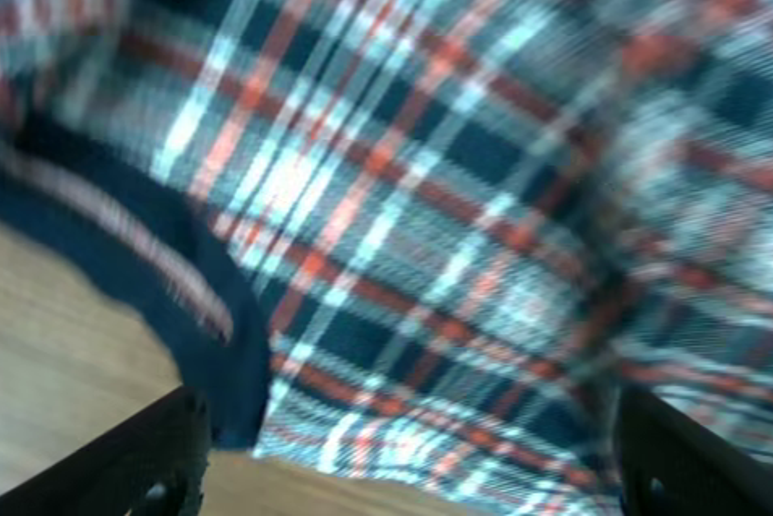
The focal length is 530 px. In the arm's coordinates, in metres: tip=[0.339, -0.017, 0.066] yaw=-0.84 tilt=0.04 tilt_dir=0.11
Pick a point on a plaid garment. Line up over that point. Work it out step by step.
Plaid garment: pixel (546, 150)
Going straight down, the gripper lands at: (408, 235)
Gap right in the image ≈ 0.040 m
Gap up in the image ≈ 0.027 m
Image right, in the arm's axes = (cos(yaw), sin(yaw)) = (cos(-0.84), sin(-0.84)) = (0.667, -0.745)
Image up, in the arm's axes = (-sin(yaw), cos(yaw)) = (0.745, 0.667)
Move = gap right × image right + gap up × image up = 0.040 × (0.667, -0.745) + 0.027 × (0.745, 0.667) = (0.047, -0.012) m
Target = tip + move = (0.339, -0.017) + (0.047, -0.012) = (0.386, -0.029) m
Distance to move = √(0.047² + (-0.012)²) = 0.049 m
Lined up to begin with (within 0.02 m)? 0.049 ≥ 0.02, so no
